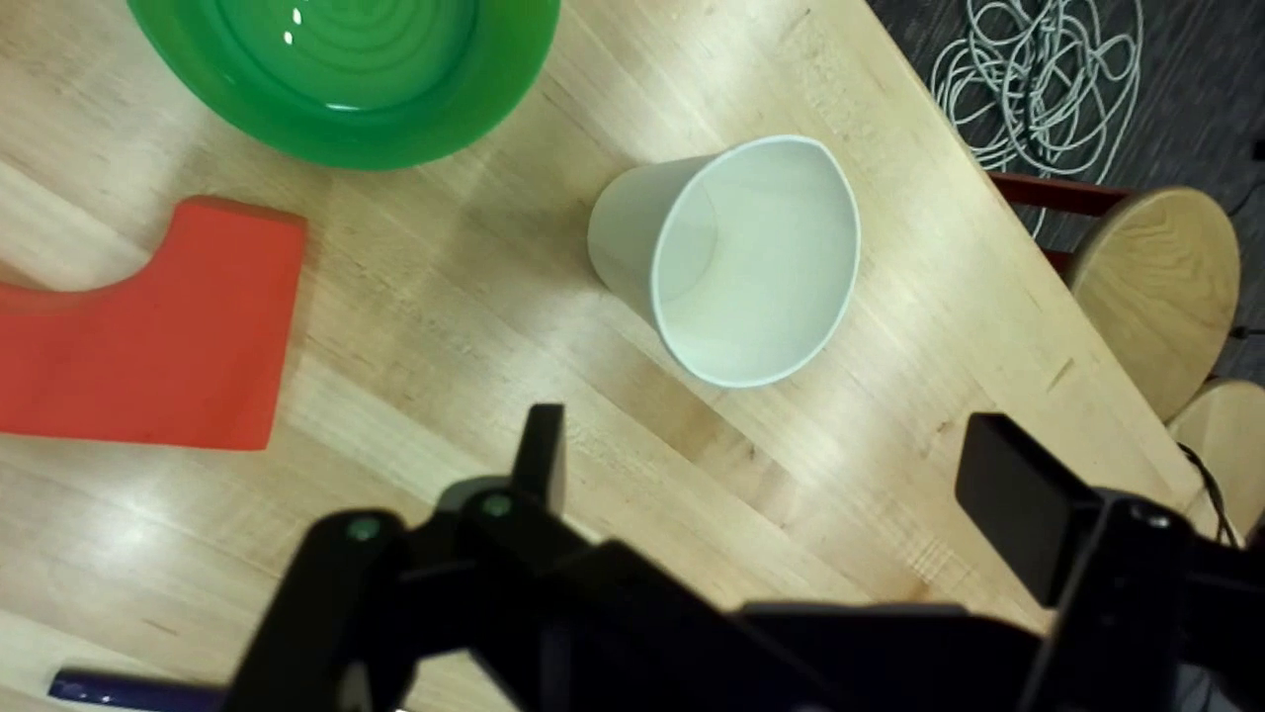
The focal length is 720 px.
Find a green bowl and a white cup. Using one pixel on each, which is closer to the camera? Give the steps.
Green bowl: at (355, 89), depth ≈ 25.3 cm
White cup: at (731, 263), depth ≈ 29.7 cm
Compare the depths: 25.3 < 29.7
Closer: green bowl
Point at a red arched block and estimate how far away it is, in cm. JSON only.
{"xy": [189, 336], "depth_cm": 22.4}
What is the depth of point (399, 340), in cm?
28.5
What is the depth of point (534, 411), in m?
0.149
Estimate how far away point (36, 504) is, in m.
0.253
